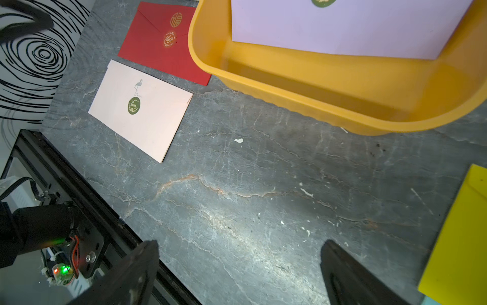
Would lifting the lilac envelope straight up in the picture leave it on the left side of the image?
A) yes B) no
B

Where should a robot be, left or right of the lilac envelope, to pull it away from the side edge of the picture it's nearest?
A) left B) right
A

